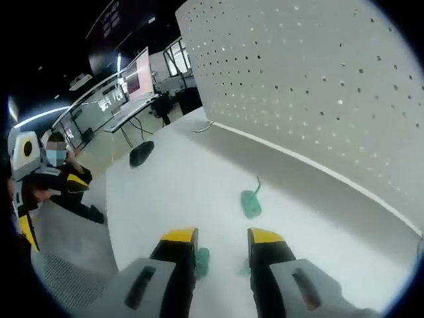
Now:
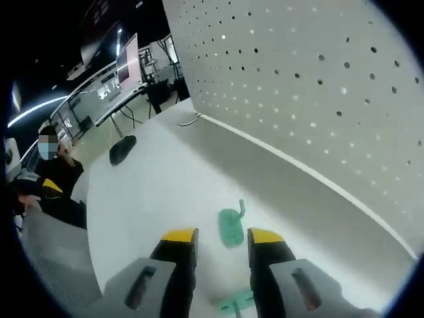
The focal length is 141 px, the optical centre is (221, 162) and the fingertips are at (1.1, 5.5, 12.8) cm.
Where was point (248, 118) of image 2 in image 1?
[256, 123]
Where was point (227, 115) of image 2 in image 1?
[238, 122]
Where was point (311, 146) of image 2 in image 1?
[309, 142]
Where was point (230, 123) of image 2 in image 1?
[240, 128]
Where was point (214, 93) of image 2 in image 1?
[225, 102]
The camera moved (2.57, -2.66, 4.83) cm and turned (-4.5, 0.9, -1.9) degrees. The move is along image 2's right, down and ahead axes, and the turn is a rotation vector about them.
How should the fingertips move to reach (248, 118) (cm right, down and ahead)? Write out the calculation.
Match in image 1: (256, 123)
Lens distortion: small
Without the rotation = (256, 123) rotated by (4.5, -0.9, 1.9) degrees = (256, 112)
Shift in x = 256 - 248 = 8 px, too small to triangulate
Depth by eye ≈ 21.3 cm
Right of the camera ≈ 4.4 cm
Down from the camera ≈ -7.1 cm
Offset = (right, down, depth) - fingertips = (4.4, -7.1, 21.3) - (1.1, 5.5, 12.8) = (3.3, -12.6, 8.5) cm
Would the fingertips close on that exact spot? no
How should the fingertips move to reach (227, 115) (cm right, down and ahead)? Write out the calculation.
Match in image 1: (238, 122)
Lens distortion: small
Without the rotation = (238, 122) rotated by (4.5, -0.9, 1.9) degrees = (238, 110)
Shift in x = 238 - 227 = 11 px
Pixels from centre = 238 - 221 = 17 px
Depth = (focal length × move right - pixels from centre × move ahead) / shift = (141 × 2.57 - 17 × 4.83) / 11 = (362.37 - 82.11) / 11 = 280.26 / 11 = 25.5 cm
Right of the camera ≈ 1.2 cm
Down from the camera ≈ -8.9 cm
Offset = (right, down, depth) - fingertips = (1.2, -8.9, 25.5) - (1.1, 5.5, 12.8) = (0.1, -14.4, 12.7) cm
Would the fingertips close on that exact spot? no
